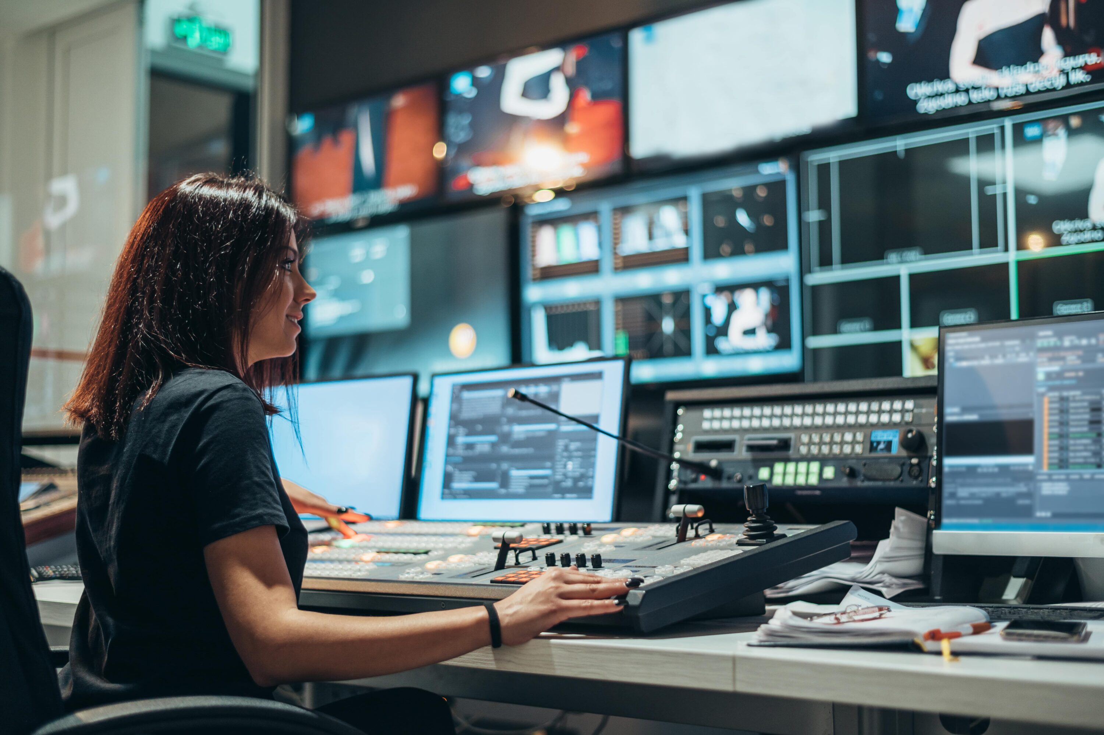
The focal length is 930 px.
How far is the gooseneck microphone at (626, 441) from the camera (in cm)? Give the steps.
Edge pixels: (506, 393), (721, 477)
True span parallel to the image plane ~ 41.9 cm
Apparent span = sqrt((721 - 506)**2 + (477 - 393)**2) = 231 px
Distance = focal length * true span / apparent span = 930 * 41.9 / 231 = 168.7 cm
